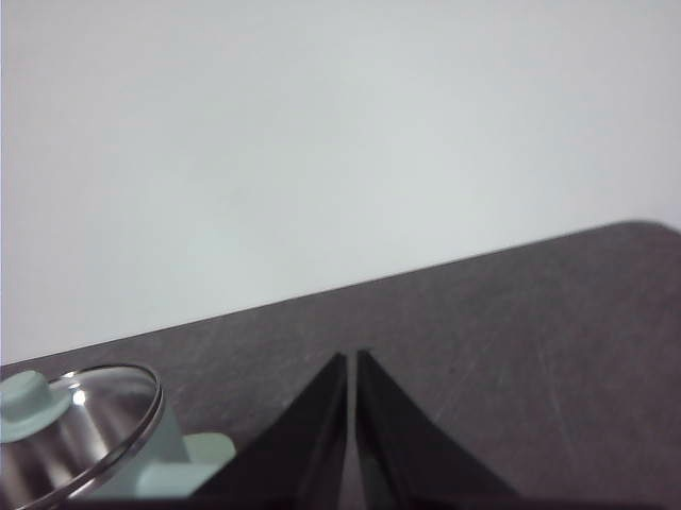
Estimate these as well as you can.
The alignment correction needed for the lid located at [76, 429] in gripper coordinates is 21 cm left and 18 cm down.
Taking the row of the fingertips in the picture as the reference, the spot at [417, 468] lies below it.
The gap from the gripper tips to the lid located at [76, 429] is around 33 cm.
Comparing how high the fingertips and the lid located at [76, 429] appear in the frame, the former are higher.
